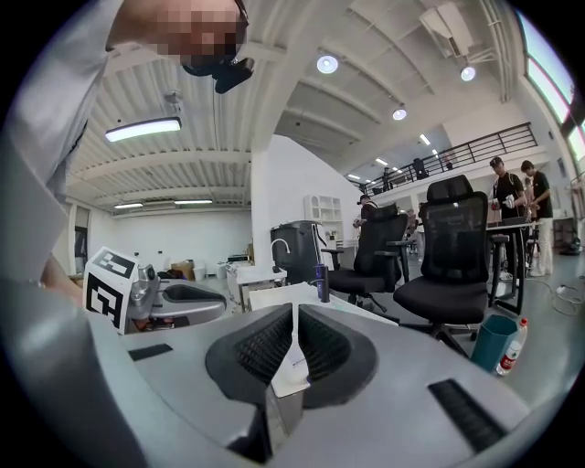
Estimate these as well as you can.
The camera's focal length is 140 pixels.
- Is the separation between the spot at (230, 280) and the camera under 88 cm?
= no
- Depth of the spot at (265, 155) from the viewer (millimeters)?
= 2116
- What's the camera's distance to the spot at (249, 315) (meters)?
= 0.084
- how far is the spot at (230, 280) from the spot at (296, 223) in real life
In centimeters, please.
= 142.3
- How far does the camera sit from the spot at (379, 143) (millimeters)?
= 5214
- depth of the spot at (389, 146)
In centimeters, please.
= 485.6
